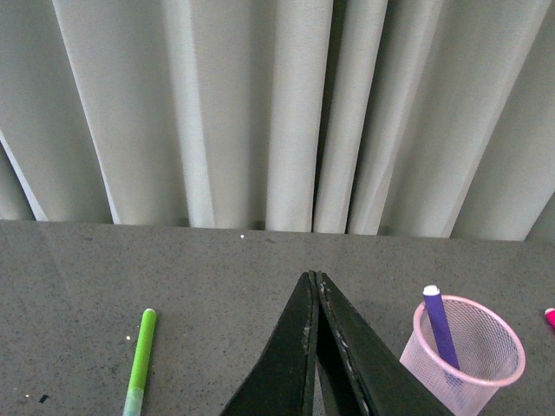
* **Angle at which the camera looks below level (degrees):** 32°
